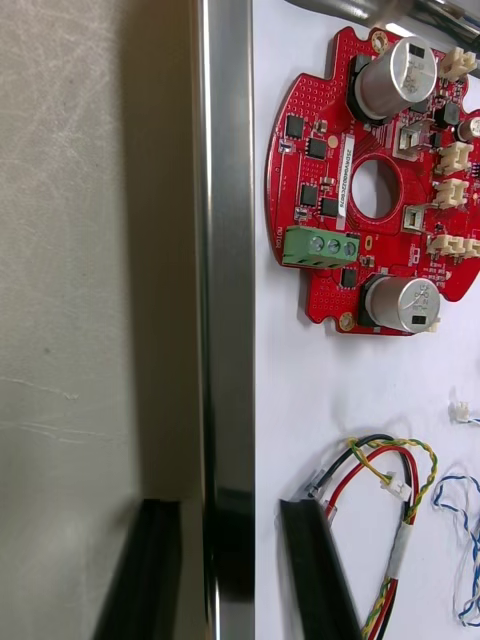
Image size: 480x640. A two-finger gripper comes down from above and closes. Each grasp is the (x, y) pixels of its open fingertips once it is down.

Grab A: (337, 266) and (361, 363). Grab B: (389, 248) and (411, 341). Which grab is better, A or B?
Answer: B

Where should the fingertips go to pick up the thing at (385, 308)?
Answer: [[378, 359], [400, 244]]

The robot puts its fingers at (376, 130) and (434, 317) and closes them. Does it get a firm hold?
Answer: No

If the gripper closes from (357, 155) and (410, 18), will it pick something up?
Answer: Yes

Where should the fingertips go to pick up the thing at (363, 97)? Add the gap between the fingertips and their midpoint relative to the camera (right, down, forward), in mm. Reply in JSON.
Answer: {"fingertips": [[355, 21], [406, 152]], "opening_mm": 40, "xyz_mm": [45, -68, 116]}

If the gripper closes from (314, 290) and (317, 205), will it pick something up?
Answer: Yes

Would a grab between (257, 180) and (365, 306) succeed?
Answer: No

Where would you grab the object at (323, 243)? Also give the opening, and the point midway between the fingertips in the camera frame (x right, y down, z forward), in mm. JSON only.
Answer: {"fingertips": [[307, 302], [316, 193]], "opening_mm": 32, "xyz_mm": [24, -21, 117]}

